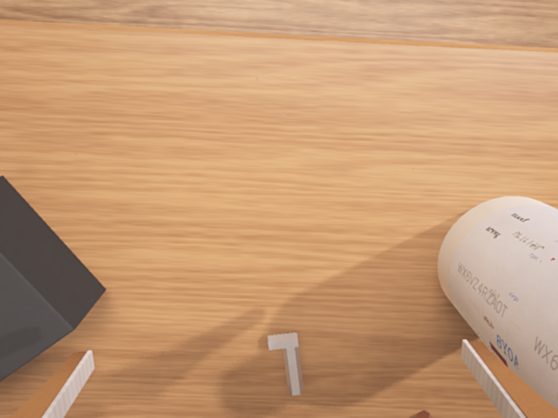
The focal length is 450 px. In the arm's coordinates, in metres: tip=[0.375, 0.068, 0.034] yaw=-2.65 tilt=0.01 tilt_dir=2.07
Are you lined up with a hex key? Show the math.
Hex key: pixel (289, 360)
Going straight down, the gripper lands at: (275, 250)
Offset right in the picture ≈ 0.006 m
Offset up in the picture ≈ -0.055 m
Picture right, in the arm's axes = (cos(yaw), sin(yaw)) = (cos(-2.65), sin(-2.65)) = (-0.882, -0.472)
Picture up, in the arm's axes = (-sin(yaw), cos(yaw)) = (0.472, -0.882)
Move = offset right * picture right + offset up * picture up = 0.006 * (-0.882, -0.472) + (-0.055) * (0.472, -0.882) = (-0.031, 0.046) m
Target = tip + move = (0.375, 0.068) + (-0.031, 0.046) = (0.344, 0.114) m
Length of the move = sqrt((-0.031)^2 + 0.046^2) = 0.055 m
Lined up (within 0.02 m)? 0.055 >= 0.02, so no
